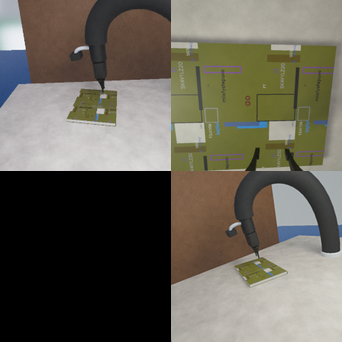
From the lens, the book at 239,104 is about 178 millimeters away.
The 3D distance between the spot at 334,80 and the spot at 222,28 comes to 157 millimeters.
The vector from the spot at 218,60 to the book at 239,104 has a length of 58 millimeters.
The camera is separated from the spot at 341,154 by 211 millimeters.
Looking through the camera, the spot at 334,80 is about 186 millimeters away.
